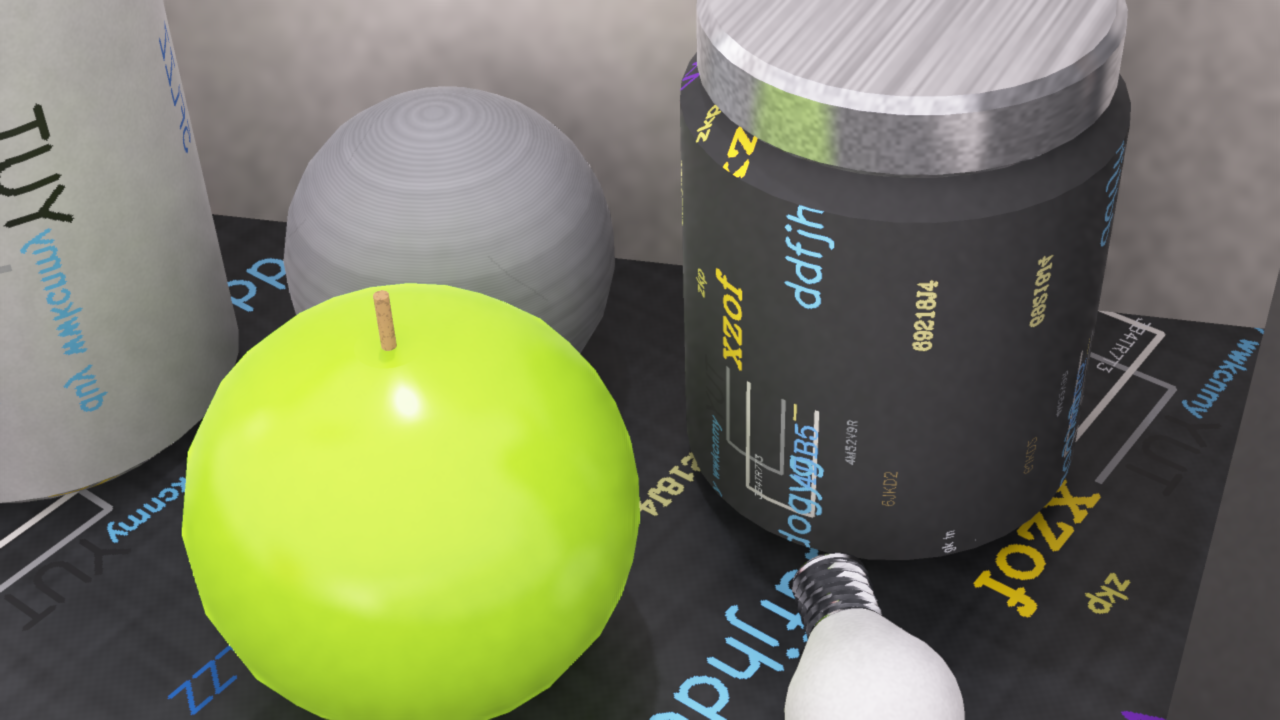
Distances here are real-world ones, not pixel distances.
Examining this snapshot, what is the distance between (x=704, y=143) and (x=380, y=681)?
0.103 m

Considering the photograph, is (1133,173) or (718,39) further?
(1133,173)

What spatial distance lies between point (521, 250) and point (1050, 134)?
103 mm

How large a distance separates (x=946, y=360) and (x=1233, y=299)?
0.377ft

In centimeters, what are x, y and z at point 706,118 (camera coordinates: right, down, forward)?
(1.1, -4.1, 30.2)

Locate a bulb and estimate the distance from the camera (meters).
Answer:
[861,654], 0.284 meters

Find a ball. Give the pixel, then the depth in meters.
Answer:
(454, 209), 0.330 meters

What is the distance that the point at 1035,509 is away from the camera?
1.107 feet

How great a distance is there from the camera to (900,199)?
0.925 feet

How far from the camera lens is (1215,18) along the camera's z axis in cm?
34.4

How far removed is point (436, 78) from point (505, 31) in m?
0.022

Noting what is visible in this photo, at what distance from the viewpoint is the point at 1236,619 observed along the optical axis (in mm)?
275

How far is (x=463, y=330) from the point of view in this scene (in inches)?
11.26

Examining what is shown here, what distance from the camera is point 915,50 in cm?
28.3

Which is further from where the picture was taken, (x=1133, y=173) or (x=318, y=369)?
(x=1133, y=173)

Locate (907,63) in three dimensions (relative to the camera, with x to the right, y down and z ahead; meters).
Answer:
(0.042, -0.047, 0.280)

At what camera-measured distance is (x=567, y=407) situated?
284 mm

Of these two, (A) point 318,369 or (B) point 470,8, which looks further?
(B) point 470,8

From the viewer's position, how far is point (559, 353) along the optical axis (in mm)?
293
